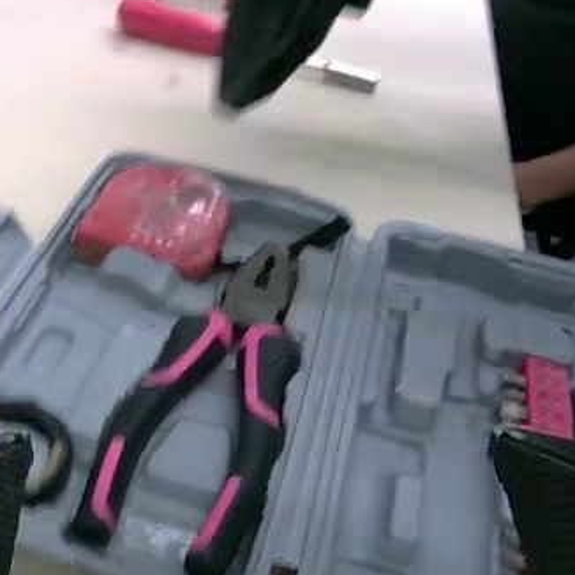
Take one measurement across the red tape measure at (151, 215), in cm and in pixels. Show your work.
Actual size ≈ 5.7 cm
Edges: (92, 204), (224, 229)
Size in the image = √((224 − 92)² + (229 − 204)²) = 134 px
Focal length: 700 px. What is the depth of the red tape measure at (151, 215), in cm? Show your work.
Distance from the camera = focal length × actual size / size in the image = 700 × 5.7 / 134 = 29.8 cm
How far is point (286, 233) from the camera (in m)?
0.313
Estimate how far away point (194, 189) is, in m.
0.306
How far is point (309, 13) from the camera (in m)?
0.219
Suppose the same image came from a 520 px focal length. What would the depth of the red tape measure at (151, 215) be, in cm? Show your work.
Distance from the camera = focal length × actual size / size in the image = 520 × 5.7 / 134 = 22.1 cm
